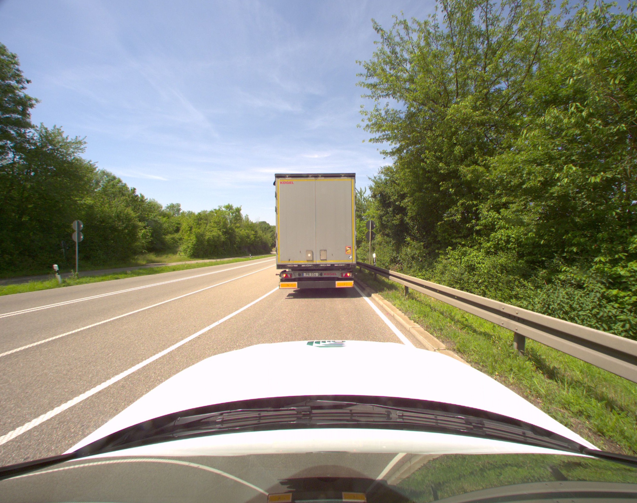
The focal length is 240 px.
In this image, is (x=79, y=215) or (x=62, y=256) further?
(x=79, y=215)

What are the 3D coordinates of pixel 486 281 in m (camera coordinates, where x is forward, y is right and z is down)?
(6.80, 4.66, 0.90)

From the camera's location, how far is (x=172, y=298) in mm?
7921

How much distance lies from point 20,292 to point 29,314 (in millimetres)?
5849

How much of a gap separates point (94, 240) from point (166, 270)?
10.1 metres

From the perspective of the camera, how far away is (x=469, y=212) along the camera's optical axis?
875 centimetres

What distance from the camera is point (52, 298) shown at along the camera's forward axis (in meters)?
8.24

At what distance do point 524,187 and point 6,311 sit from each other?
12890 mm

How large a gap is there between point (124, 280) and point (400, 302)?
50.2ft

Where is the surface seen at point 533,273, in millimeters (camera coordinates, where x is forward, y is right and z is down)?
(5515, 4882, 542)

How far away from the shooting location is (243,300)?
7351mm

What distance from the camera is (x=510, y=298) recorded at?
5758 mm

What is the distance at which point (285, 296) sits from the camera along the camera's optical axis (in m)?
7.87

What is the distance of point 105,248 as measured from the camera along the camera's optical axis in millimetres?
23858

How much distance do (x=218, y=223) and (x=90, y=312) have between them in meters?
51.2

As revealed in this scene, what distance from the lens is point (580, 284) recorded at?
4290 mm

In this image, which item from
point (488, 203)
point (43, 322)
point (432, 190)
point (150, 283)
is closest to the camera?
point (43, 322)

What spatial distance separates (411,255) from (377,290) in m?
5.82

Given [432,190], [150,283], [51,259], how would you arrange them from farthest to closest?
1. [51,259]
2. [150,283]
3. [432,190]

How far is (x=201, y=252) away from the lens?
4271 centimetres

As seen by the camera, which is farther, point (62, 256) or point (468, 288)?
point (62, 256)

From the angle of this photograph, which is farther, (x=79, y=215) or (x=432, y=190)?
(x=79, y=215)

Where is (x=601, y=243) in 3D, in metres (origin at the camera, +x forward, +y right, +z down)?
(4.23, 4.95, -0.11)
